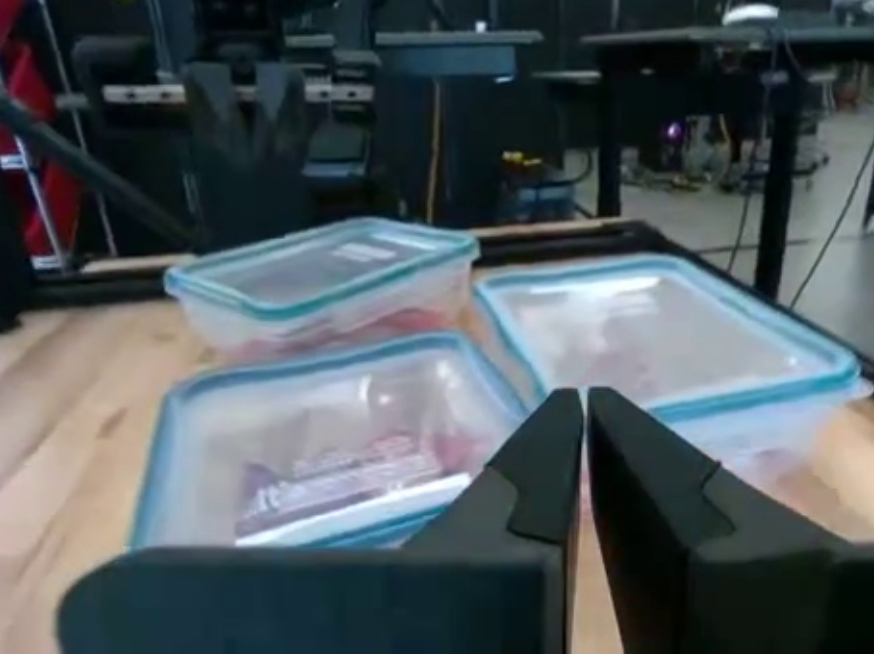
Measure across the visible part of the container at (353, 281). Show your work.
True size: about 23.0 cm
Opposite edges: (185, 310), (470, 262)
Apparent size = sqrt((470 - 185)^2 + (310 - 262)^2) = 289 px
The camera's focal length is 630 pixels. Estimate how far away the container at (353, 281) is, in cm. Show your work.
Distance = focal length * true size / apparent size = 630 * 23.0 / 289 = 50.1 cm
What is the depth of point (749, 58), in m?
1.40
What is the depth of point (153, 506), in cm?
25.3
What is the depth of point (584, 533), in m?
0.32
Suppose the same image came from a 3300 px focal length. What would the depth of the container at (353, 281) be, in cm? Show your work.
Distance = focal length * true size / apparent size = 3300 * 23.0 / 289 = 262.6 cm
